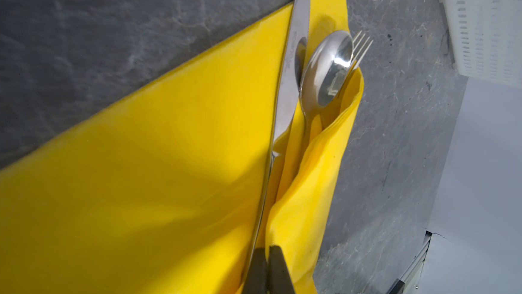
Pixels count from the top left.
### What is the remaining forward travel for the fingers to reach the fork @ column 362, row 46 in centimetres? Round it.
11

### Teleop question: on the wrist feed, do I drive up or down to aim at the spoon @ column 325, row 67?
up

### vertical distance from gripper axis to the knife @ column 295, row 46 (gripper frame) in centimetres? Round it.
up by 8

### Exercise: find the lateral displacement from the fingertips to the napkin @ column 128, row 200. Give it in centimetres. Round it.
left by 5

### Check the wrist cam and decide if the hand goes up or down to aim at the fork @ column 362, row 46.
up

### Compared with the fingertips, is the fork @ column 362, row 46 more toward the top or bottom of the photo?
top

